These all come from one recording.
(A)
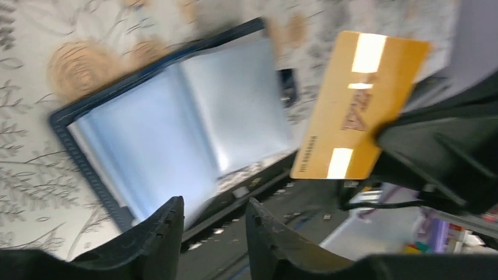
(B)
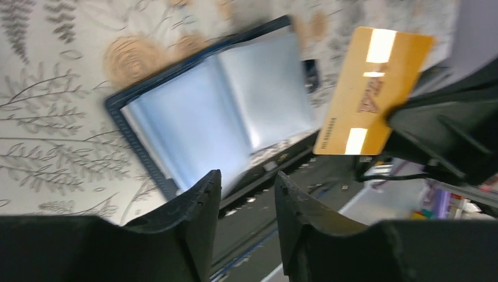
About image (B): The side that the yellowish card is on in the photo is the right.
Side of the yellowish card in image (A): right.
